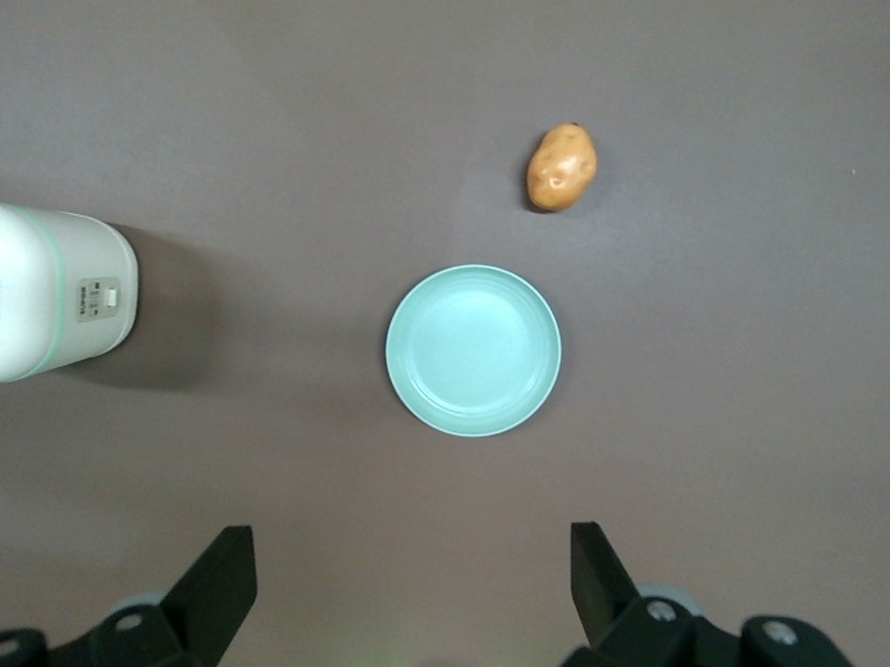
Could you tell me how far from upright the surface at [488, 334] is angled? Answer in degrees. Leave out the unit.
90
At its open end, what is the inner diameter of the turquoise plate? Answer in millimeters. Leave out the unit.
184
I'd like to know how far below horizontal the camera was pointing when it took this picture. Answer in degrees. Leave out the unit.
82
